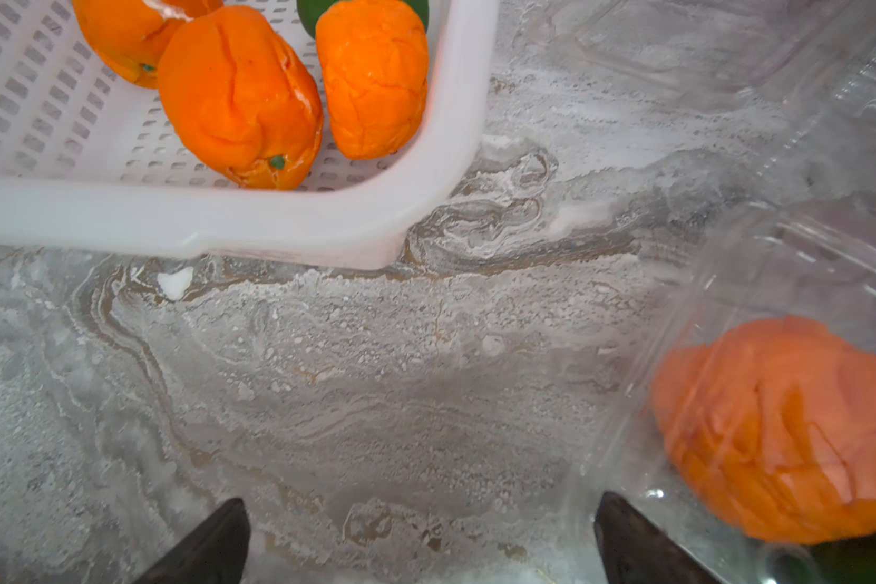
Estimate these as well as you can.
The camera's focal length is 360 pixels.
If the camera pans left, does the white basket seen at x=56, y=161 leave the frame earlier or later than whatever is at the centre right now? Later.
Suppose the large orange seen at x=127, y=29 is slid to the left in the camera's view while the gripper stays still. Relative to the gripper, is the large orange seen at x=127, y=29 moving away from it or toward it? Away from it.
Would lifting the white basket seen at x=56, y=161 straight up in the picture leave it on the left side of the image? Yes.
